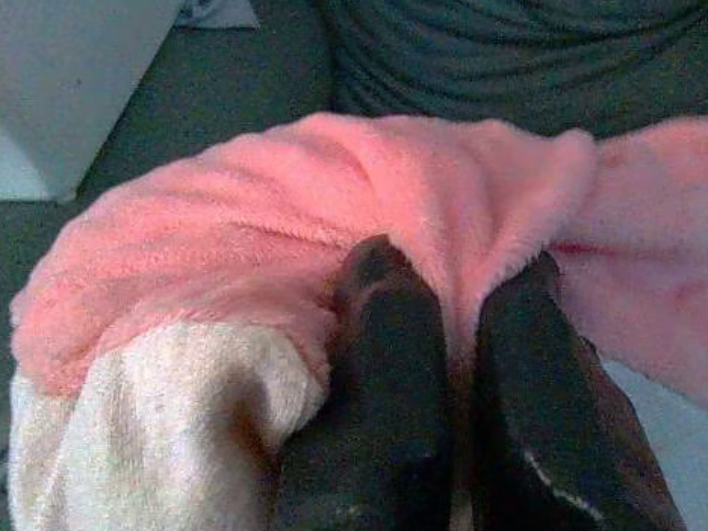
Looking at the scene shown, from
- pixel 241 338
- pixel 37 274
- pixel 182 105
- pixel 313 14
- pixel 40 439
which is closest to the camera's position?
pixel 241 338

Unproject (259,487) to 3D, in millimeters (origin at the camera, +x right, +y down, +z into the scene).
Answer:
(-10, 23, 65)

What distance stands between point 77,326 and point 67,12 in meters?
0.300

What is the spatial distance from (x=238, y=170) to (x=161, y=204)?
1.6cm

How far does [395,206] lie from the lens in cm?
9.7

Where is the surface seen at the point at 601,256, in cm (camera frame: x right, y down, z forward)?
(4.2, -0.2, 10.1)

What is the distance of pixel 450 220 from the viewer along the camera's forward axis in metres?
0.090

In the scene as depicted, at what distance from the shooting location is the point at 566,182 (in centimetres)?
9.8

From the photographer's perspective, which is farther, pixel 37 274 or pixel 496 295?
pixel 37 274

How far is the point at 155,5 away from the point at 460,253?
17.94 inches

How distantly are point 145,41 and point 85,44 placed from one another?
0.098 meters

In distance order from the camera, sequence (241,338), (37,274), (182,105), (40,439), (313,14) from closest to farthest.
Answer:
1. (241,338)
2. (40,439)
3. (37,274)
4. (182,105)
5. (313,14)

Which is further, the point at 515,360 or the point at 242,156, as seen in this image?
the point at 242,156

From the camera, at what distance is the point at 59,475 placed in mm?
86

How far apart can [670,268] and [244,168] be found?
0.268 feet

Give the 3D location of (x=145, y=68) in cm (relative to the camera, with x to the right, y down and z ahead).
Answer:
(-15.0, -14.3, 45.2)

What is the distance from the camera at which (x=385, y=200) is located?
101mm

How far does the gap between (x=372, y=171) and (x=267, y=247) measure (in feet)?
0.074

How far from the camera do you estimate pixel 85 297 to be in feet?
0.339

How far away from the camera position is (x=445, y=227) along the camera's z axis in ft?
0.288

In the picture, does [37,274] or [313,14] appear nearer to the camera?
[37,274]

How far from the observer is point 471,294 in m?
0.078

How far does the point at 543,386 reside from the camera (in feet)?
0.202
